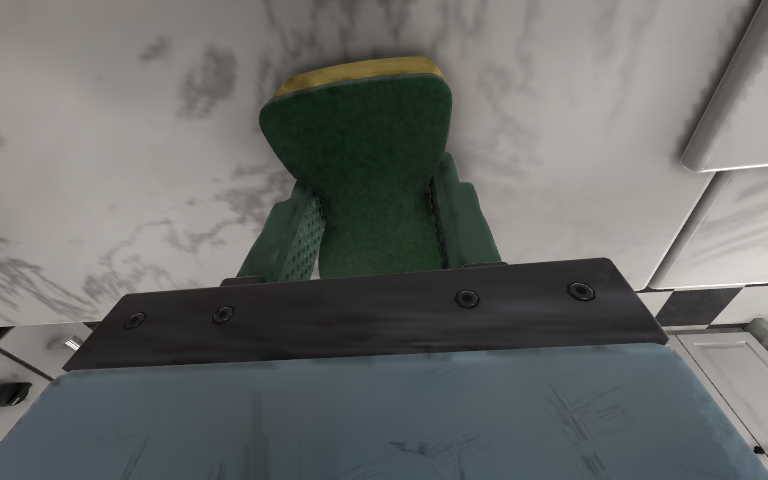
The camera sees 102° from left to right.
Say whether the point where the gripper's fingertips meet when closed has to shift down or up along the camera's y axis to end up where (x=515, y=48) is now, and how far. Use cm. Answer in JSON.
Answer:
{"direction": "up", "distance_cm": 4.2}

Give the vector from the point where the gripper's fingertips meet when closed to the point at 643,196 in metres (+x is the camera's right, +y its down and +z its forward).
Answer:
(0.133, 0.008, 0.005)

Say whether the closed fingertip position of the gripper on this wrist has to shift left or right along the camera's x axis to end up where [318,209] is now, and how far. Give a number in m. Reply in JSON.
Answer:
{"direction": "left", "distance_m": 0.025}

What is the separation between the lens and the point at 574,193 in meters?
0.155

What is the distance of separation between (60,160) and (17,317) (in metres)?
0.188

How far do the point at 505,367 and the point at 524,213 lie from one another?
133 millimetres

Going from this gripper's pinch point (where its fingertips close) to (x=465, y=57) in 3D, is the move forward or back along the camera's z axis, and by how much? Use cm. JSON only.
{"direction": "back", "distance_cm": 3.1}

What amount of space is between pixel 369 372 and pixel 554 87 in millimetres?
131

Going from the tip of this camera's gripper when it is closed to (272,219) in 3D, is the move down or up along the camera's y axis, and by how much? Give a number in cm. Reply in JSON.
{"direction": "down", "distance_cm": 2.2}

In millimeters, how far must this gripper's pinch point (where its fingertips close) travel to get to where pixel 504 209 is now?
69

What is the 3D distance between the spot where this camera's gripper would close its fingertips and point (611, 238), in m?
0.135

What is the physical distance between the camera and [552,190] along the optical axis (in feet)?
0.508

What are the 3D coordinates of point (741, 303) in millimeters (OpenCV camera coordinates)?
(1783, 317, 1552)

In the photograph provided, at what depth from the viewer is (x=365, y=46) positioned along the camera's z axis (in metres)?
0.118

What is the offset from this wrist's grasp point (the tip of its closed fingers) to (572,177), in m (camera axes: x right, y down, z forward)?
(0.094, 0.000, 0.000)

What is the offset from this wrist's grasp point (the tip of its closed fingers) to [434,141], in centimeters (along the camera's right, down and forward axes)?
(2.1, -0.5, -4.1)

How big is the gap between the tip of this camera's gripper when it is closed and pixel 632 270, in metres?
0.166

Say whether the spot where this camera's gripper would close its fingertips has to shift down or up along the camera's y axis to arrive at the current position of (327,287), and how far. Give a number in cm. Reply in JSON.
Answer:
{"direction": "down", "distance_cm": 4.0}

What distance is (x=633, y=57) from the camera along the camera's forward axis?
0.117 m

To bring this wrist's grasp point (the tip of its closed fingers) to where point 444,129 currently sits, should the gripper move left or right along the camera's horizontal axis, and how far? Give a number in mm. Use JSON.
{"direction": "right", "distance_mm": 24}
